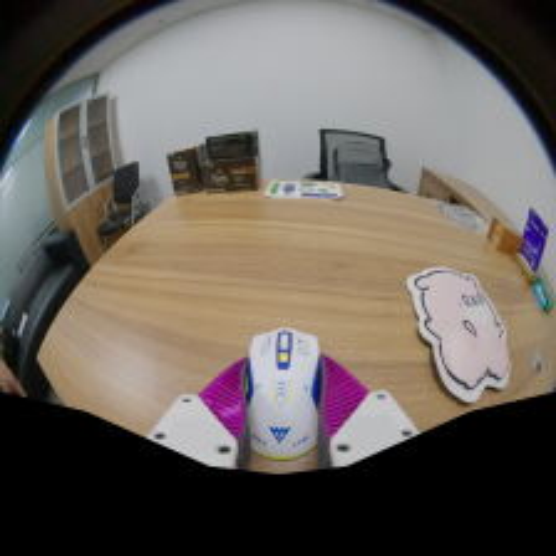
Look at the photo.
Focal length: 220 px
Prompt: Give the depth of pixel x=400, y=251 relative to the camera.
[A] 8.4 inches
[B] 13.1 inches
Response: B

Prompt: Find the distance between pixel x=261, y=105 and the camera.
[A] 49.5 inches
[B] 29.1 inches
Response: A

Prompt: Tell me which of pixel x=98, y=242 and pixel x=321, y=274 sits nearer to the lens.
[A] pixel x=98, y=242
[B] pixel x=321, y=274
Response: B

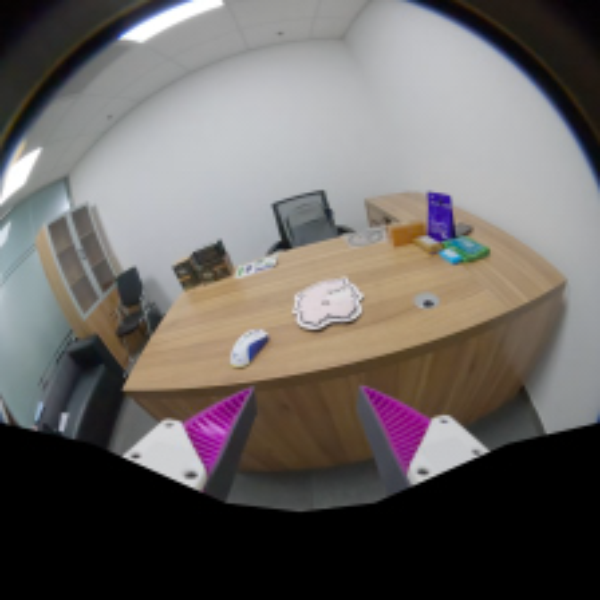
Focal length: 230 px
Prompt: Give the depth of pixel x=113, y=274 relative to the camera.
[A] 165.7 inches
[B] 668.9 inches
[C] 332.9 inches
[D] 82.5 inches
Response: D

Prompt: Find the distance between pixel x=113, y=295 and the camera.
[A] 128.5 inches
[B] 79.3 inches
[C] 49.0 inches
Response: B

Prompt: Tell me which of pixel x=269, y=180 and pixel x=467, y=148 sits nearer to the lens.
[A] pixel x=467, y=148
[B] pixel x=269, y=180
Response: A

